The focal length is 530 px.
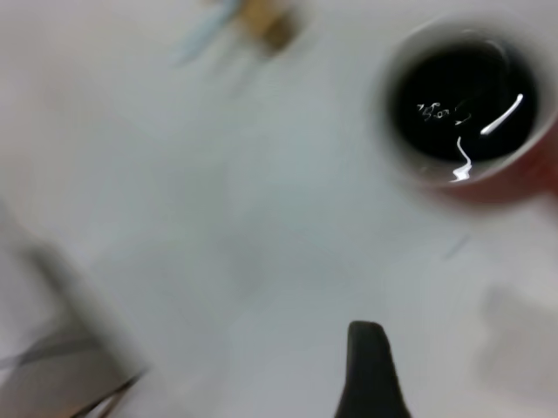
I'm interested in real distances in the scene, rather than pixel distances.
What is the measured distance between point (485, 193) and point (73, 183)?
323 mm

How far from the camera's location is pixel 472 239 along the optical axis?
31.7 centimetres

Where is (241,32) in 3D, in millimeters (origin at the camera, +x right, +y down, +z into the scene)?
(-24, -137, 402)

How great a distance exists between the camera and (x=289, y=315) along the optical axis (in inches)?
14.09

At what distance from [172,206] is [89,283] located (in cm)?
9.5

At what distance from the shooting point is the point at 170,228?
40.3 cm

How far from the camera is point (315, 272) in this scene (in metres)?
0.354

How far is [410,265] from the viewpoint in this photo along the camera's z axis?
330mm

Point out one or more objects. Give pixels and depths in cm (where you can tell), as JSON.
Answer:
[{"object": "coffee", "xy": [461, 104]}, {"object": "cup", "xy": [514, 181], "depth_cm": 30.1}]

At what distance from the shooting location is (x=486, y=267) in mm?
312

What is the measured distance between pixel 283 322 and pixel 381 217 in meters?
0.097

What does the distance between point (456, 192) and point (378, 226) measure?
0.170ft

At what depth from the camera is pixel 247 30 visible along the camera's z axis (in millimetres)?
396

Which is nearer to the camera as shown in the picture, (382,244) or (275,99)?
(382,244)

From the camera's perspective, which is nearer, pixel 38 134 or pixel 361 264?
pixel 361 264

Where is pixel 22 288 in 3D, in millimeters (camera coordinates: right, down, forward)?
(-214, 64, 454)

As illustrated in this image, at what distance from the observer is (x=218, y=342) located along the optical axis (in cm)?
37.4
